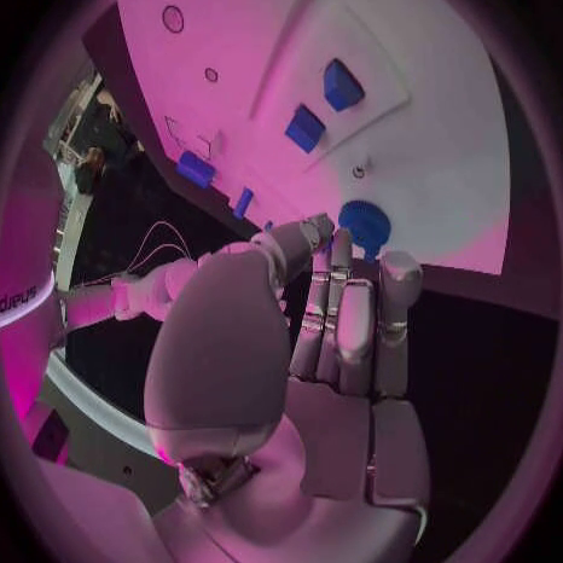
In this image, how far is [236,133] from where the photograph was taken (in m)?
0.146

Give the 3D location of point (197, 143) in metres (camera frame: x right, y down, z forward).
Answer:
(-0.102, -0.136, 0.156)

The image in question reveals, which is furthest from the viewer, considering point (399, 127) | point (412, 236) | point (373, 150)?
point (412, 236)

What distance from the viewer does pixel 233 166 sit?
0.680 ft

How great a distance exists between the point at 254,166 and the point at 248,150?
2.3cm

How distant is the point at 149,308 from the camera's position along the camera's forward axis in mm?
330

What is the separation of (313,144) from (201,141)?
0.461ft

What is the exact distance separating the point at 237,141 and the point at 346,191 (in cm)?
12.9

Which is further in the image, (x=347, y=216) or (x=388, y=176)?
(x=347, y=216)

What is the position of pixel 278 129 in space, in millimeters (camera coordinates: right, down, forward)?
(-3, -107, 120)

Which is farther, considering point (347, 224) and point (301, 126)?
point (347, 224)

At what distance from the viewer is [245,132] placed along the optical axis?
5.50 inches

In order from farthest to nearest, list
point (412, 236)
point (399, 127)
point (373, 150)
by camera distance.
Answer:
point (412, 236) > point (373, 150) > point (399, 127)

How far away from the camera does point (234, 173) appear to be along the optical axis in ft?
0.734

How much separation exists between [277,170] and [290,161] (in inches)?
1.16

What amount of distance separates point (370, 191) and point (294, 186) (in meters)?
0.093

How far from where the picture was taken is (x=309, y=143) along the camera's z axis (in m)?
0.095

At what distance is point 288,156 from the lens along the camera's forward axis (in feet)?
0.474

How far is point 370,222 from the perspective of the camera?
0.148m

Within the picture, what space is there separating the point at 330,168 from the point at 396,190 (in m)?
0.062

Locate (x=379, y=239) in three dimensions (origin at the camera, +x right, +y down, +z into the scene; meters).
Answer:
(0.109, -0.037, 0.158)

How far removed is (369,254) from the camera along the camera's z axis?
179 millimetres

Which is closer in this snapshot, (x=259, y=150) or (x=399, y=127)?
(x=399, y=127)
